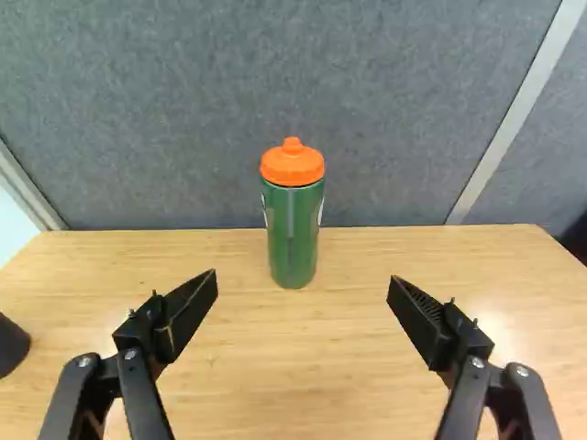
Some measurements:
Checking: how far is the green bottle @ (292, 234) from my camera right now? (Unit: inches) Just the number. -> 10
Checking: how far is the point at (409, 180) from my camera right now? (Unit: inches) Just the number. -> 17
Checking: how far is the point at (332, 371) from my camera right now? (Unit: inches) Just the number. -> 10
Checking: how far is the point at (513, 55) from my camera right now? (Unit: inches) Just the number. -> 12
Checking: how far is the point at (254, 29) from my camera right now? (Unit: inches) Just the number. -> 11
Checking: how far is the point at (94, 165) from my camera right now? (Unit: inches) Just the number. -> 14
